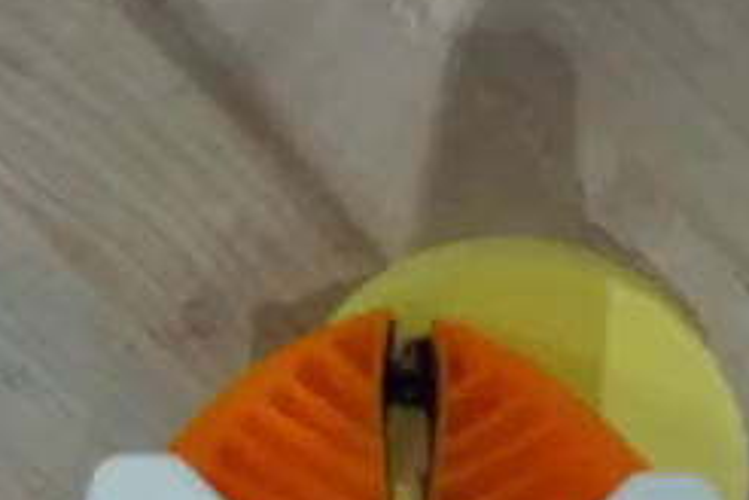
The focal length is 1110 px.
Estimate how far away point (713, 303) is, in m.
0.219
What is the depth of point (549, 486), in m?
0.164
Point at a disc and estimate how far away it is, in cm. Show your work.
Pixel: (561, 303)
Edge pixels: (413, 257), (745, 431)
Span in the image = √((745 - 413)² + (431 - 257)²) = 375 px
Real span ≈ 7.1 cm
Distance from the camera = focal length · real span / span in the image = 1110 · 7.1 / 375 = 21.0 cm
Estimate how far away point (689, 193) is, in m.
0.213
